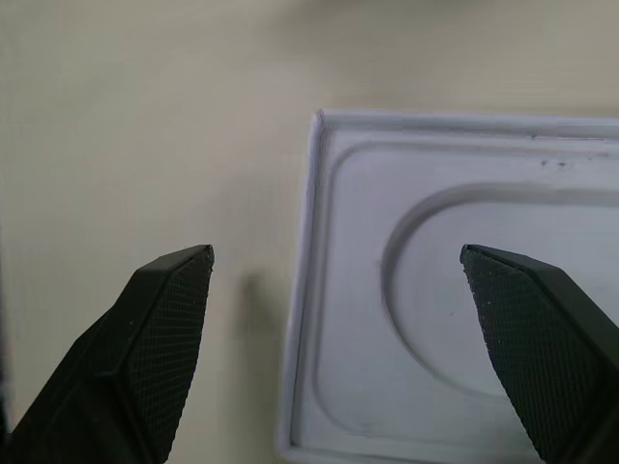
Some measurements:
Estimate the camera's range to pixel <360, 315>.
approx. 11.0 cm
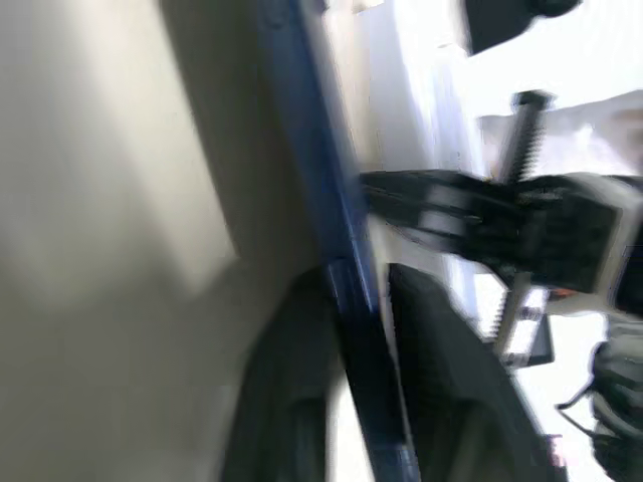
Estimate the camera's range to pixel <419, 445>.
approx. 6.8 cm
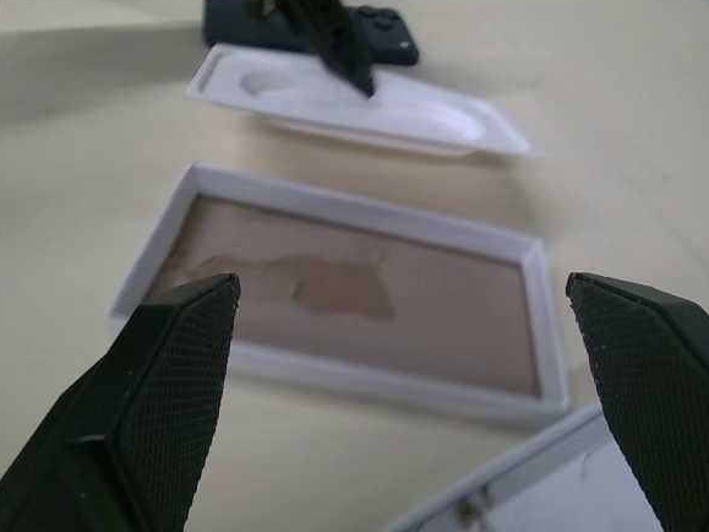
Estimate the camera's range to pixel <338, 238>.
approx. 23.7 cm
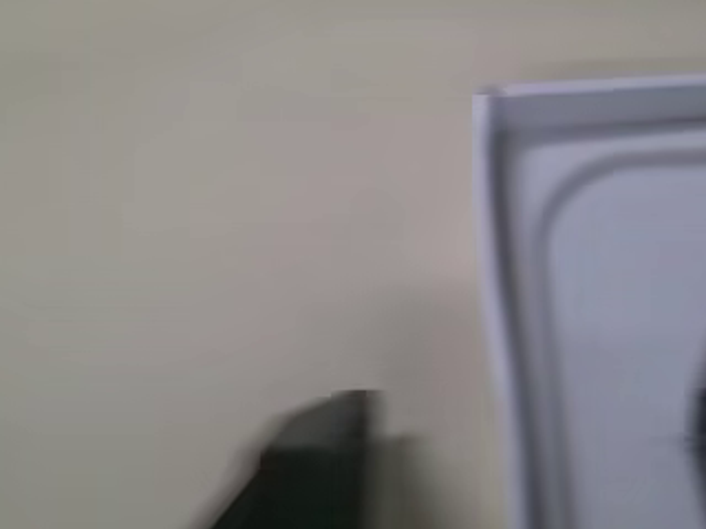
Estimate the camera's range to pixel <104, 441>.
approx. 11.1 cm
